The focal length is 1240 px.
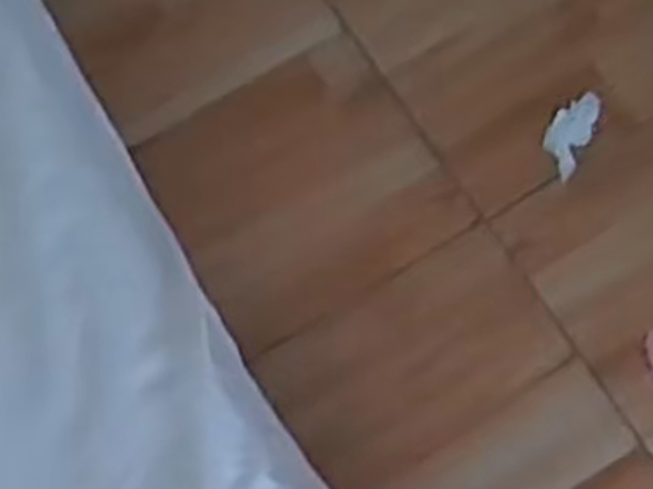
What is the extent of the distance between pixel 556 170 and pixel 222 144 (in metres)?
0.315

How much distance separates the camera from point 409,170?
1143mm

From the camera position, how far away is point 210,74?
1208mm

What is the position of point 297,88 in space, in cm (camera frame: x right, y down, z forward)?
(-2.8, -15.1, 119.7)

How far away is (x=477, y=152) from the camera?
3.771 ft

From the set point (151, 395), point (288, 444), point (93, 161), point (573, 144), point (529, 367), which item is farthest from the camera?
point (573, 144)

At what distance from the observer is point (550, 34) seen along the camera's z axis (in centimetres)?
125.3

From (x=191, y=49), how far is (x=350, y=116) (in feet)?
0.569

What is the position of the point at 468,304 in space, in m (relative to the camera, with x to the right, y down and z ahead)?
(0.126, 0.053, 1.092)

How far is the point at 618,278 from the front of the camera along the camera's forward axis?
3.589ft

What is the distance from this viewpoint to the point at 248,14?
49.05 inches

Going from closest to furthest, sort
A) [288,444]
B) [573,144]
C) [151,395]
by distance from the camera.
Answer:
[151,395] → [288,444] → [573,144]

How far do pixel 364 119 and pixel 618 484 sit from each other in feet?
1.350

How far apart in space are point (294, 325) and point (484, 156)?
0.237 meters

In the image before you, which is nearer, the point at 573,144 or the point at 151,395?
the point at 151,395

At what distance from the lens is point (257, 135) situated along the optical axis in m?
1.183

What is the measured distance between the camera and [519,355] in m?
1.065

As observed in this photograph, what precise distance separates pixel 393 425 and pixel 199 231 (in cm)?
26.0

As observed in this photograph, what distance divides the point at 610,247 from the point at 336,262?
24.9 cm

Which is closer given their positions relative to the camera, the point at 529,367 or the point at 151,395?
the point at 151,395

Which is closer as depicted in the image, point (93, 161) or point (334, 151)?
point (93, 161)

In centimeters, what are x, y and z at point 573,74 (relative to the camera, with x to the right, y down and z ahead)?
(24.6, -16.9, 122.0)

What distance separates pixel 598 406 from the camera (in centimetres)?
103.6
